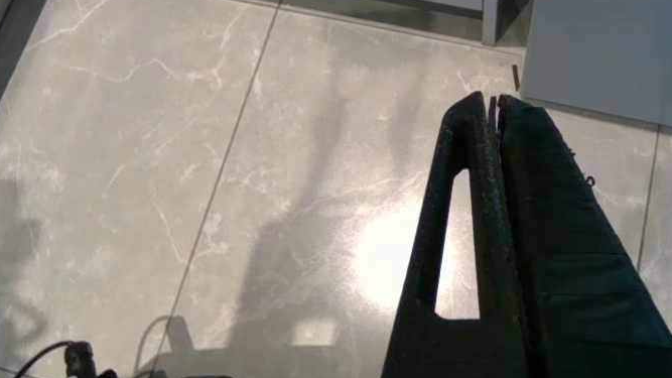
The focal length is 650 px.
Input: distance from camera to the spot at (141, 353)? Give it in cm. Leave out the unit.
Output: 95.1
Input: What's the distance from my viewpoint to the spot at (162, 206)? Give it in cm. Leave out the unit.
Output: 98.7
Input: camera to the spot at (162, 365) distance pls
Give it in cm. Leave out the unit.
Output: 94.0
Input: What's the range from the camera to the spot at (257, 121)? Give it in cm. Leave out the unit.
Output: 98.1
Input: What's the length of the vector from the spot at (162, 365) to the spot at (257, 121)? Give it in cm. Leave out the unit.
Output: 36.0
Input: Could you tell me how far apart the spot at (100, 358) and the spot at (162, 206) really are? Give it in cm. Leave out the unit.
Output: 22.0
